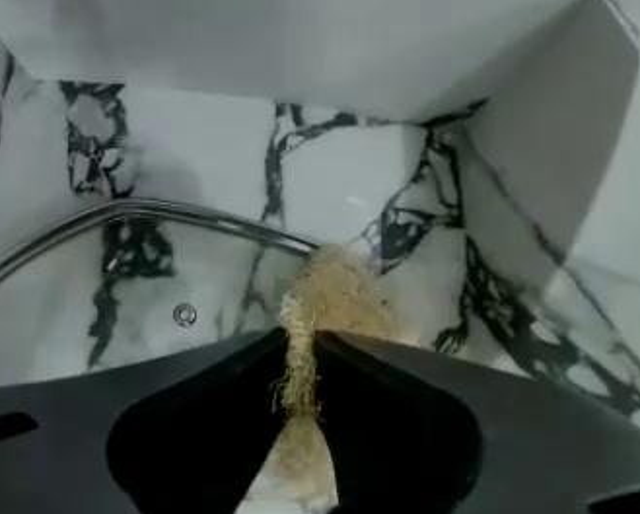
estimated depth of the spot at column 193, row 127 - 15.6 cm.
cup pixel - No cup in view.
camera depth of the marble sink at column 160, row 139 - 15.1 cm.
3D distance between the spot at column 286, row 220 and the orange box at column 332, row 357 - Not visible.
